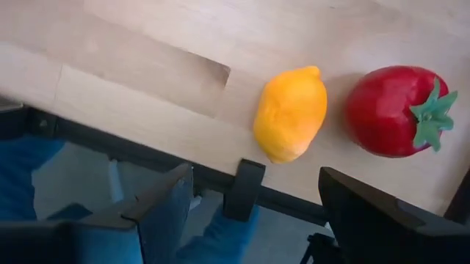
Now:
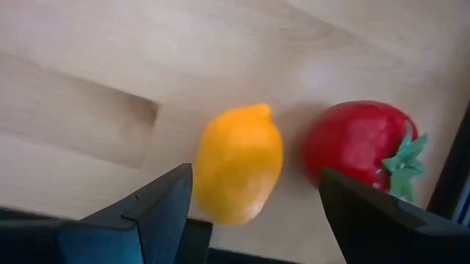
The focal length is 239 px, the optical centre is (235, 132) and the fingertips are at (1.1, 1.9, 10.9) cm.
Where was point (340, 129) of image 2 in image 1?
[376, 87]
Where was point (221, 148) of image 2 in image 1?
[278, 99]
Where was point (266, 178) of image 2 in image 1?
[314, 123]
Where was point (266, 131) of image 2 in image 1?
[315, 87]
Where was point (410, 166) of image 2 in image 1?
[437, 119]
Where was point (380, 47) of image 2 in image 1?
[425, 22]
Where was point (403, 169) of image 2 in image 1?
[430, 121]
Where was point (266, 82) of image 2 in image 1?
[316, 52]
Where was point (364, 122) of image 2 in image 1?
[397, 81]
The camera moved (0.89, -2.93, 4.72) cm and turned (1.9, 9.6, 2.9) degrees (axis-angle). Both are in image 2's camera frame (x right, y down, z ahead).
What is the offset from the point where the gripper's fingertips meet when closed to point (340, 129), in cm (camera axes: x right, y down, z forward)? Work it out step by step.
Same point in image 1: (376, 87)
Lens distortion: small
Without the rotation = (376, 87) rotated by (-1.9, -9.6, -2.9) degrees = (324, 93)
Disparity in y = 93 - 129 = -36 px
Pixels from centre = 93 - 132 = -39 px
Depth = (focal length * move down - pixels from centre * move ahead) / disparity = (239 * (-2.93) - (-39) * 4.72) / (-36) = (-700.27 - (-184.08)) / (-36) = -516.19 / (-36) = 14.3 cm
Right of the camera = (x - centre x) * depth / focal length = (340 - 235) * 14.3 / 239 = 6.3 cm
Down from the camera = (y - centre y) * depth / focal length = (129 - 132) * 14.3 / 239 = -0.2 cm
Offset = (right, down, depth) - fingertips = (6.3, -0.2, 14.3) - (1.1, 1.9, 10.9) = (5.2, -2.1, 3.4) cm
Between the fingers? no
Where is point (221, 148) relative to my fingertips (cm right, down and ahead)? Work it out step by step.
Same point in image 1: (278, 99)
Lens distortion: small
Without the rotation = (278, 99) rotated by (-1.9, -9.6, -2.9) degrees = (236, 106)
Disparity in y = 106 - 148 = -42 px
Pixels from centre = 106 - 132 = -26 px
Depth = (focal length * move down - pixels from centre * move ahead) / disparity = (239 * (-2.93) - (-26) * 4.72) / (-42) = (-700.27 - (-122.72)) / (-42) = -577.55 / (-42) = 13.8 cm
Right of the camera = (x - centre x) * depth / focal length = (221 - 235) * 13.8 / 239 = -0.8 cm
Down from the camera = (y - centre y) * depth / focal length = (148 - 132) * 13.8 / 239 = 0.9 cm
Offset = (right, down, depth) - fingertips = (-0.8, 0.9, 13.8) - (1.1, 1.9, 10.9) = (-1.9, -1.0, 2.9) cm
Between the fingers? no
